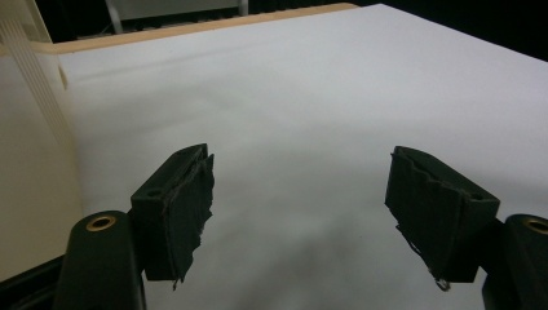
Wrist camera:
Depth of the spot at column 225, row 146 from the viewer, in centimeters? 25.2 centimeters
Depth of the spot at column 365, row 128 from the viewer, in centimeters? 28.3 centimeters
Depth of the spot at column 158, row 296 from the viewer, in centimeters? 15.8 centimeters
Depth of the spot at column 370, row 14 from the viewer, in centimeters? 55.5 centimeters
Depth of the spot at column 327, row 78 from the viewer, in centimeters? 35.5 centimeters
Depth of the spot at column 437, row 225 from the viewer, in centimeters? 7.6 centimeters
